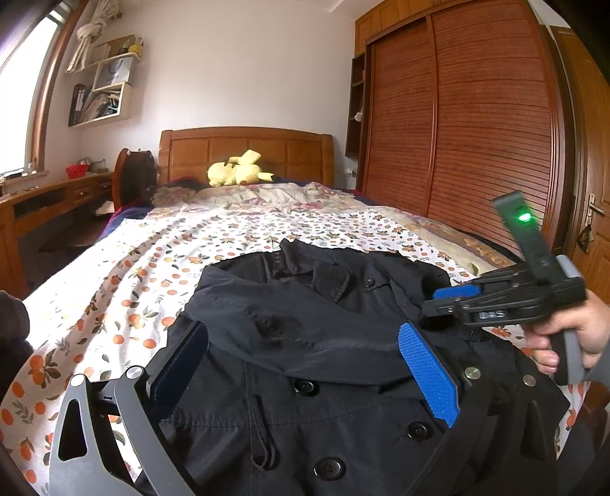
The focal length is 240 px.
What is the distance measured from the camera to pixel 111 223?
2.659 feet

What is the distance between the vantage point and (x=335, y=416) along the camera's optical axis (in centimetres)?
19.4

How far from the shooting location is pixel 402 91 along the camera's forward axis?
1.165m

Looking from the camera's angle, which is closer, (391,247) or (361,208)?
(391,247)

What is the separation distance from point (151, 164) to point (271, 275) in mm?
1573

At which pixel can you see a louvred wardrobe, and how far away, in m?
(484, 126), 0.694 m

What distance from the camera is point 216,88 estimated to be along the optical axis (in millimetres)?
1518

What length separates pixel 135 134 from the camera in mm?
1416

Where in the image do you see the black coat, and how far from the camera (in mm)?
(313, 332), 325 mm

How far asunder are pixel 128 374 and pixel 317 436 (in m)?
0.185

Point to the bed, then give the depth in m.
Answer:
(160, 244), 0.571 m

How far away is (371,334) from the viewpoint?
319 millimetres

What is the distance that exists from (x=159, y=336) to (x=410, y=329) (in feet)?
1.091

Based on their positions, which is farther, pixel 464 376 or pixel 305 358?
pixel 305 358

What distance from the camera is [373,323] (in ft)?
1.135

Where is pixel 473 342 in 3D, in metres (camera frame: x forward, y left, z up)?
(0.243, -0.232, -0.117)

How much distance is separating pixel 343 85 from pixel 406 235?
1.875 m

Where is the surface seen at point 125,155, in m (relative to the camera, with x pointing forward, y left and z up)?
(0.831, 0.888, 0.502)

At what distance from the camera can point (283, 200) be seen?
145.2 cm

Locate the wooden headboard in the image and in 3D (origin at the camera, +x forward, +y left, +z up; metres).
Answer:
[244, 147], at (1.717, 0.482, 0.884)

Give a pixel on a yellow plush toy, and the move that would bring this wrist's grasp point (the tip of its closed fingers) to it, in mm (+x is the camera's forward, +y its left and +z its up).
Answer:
[238,174], offset (1443, 469, 628)

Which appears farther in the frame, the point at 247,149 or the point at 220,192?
the point at 247,149
